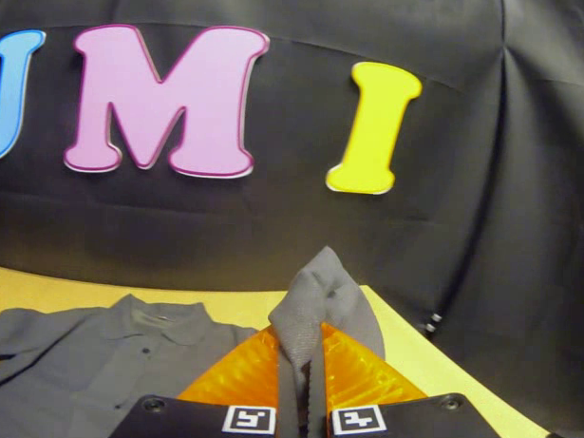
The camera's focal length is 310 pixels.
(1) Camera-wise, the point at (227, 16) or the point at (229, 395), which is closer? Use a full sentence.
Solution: Out of the point at (227, 16) and the point at (229, 395), closest to the camera is the point at (229, 395).
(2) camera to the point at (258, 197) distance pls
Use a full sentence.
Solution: By my estimate, the point at (258, 197) is 60.8 centimetres from the camera.
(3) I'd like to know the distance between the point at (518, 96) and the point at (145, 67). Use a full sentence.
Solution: In the real scene, the point at (518, 96) and the point at (145, 67) are separated by 90.3 centimetres, point to point.
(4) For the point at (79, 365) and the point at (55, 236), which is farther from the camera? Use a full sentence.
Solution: Depth comparison of the point at (79, 365) and the point at (55, 236): the farther is the point at (55, 236).
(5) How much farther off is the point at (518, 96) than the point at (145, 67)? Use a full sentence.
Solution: In this image, the point at (518, 96) is behind the point at (145, 67) by roughly 17.7 centimetres.
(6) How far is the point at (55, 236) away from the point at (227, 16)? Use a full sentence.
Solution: Between the point at (55, 236) and the point at (227, 16), the distance is 63.3 centimetres.
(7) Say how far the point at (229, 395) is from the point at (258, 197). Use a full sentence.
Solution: Measured in 3D, the distance from the point at (229, 395) to the point at (258, 197) is 54.1 centimetres.
